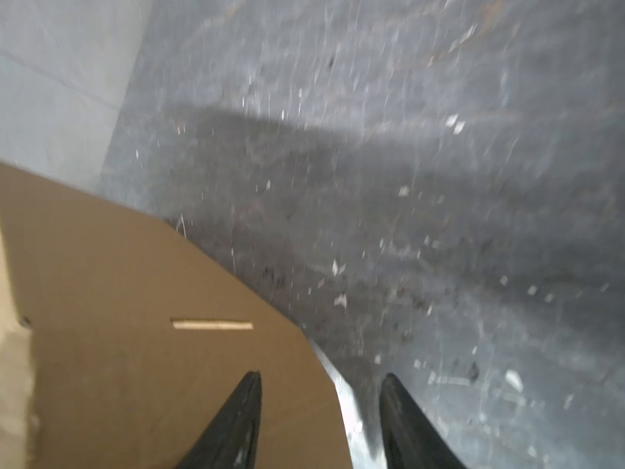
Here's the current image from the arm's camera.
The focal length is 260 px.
Tell me the distance from the camera to the spot at (566, 415). [meters]

0.126 metres

what depth is the spot at (622, 36) at
[meters]

0.134 metres

How far is the spot at (486, 197) from where the picture was taken in meters?

0.159 metres

Depth check: which is nearer the camera, the spot at (623, 13) or the spot at (67, 142)?

the spot at (623, 13)

